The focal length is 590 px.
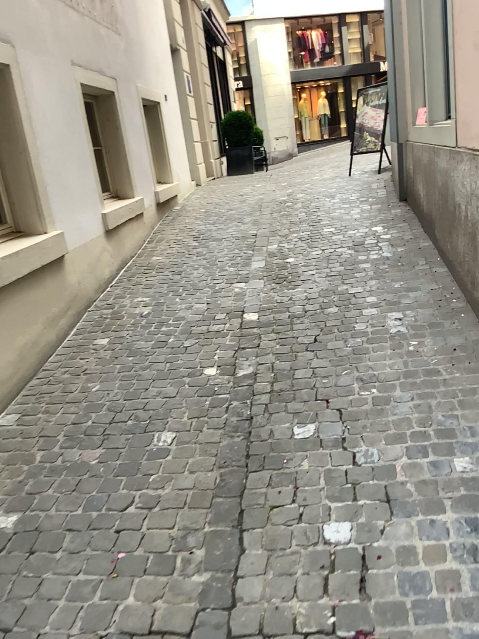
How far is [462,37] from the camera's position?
2.95 m

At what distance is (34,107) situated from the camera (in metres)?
3.87

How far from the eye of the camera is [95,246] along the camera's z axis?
4819 millimetres

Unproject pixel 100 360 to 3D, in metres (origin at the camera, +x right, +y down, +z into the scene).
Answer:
(-0.84, 0.25, 3.57)

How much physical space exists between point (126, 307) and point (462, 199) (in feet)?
7.98

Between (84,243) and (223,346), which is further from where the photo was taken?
(84,243)

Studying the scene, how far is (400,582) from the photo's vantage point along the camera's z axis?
1752 mm

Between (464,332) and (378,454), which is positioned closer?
(378,454)

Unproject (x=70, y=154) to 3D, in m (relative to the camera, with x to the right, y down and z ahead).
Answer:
(-1.28, -1.25, 4.48)

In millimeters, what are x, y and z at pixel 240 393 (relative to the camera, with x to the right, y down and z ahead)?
(2, 377, 3006)

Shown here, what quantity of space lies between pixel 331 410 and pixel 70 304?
2.15 meters

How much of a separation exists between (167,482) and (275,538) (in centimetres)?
57

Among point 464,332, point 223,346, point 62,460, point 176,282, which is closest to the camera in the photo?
point 62,460

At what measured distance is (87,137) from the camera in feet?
16.2

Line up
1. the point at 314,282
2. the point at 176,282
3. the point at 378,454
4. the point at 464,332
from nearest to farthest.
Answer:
the point at 378,454 < the point at 464,332 < the point at 314,282 < the point at 176,282

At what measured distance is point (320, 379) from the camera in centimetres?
300

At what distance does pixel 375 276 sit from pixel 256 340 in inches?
46.8

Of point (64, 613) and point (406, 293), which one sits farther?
point (406, 293)

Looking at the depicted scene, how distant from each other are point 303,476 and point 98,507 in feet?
2.65

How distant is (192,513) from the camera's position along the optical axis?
2215 mm

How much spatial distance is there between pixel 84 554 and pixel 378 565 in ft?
3.30

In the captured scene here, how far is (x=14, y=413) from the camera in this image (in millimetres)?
3067

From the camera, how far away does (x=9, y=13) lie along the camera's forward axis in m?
3.67
